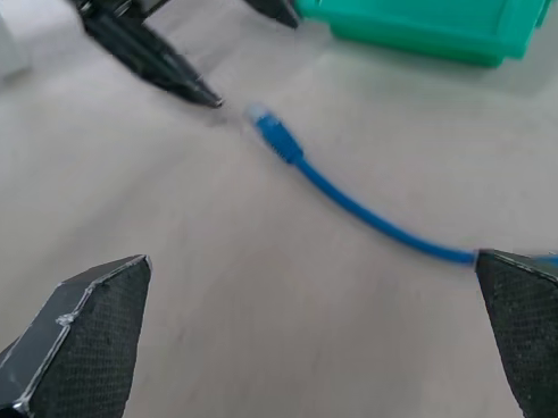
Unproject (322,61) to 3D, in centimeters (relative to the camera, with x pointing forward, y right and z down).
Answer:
(24.7, 2.4, -8.0)

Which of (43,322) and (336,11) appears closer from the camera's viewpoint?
(43,322)

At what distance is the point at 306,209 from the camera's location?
0.605 ft

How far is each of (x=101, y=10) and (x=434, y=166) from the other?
17.2cm

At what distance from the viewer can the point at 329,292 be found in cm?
15.8

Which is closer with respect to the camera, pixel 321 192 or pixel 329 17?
pixel 321 192

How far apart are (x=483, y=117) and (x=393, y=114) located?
40 mm

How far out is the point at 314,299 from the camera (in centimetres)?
15.7

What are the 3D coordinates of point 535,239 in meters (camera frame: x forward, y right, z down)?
(0.160, 0.091, 0.011)

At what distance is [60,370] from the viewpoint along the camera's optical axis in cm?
6.1

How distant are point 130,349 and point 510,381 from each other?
7.5 centimetres

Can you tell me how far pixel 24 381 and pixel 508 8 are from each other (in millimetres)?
228

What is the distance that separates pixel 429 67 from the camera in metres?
0.232

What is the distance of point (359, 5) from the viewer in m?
0.234

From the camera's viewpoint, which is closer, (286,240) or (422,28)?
(286,240)

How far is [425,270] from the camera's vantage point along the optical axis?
0.516 ft

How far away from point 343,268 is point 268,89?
0.115 metres

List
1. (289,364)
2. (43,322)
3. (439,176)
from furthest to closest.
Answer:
(439,176)
(289,364)
(43,322)

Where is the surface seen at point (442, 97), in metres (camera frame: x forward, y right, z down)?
(0.217, 0.078, -0.054)

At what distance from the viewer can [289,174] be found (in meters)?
0.197

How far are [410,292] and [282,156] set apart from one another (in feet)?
0.280

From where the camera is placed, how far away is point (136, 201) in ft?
0.652

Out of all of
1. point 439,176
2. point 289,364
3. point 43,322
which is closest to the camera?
point 43,322
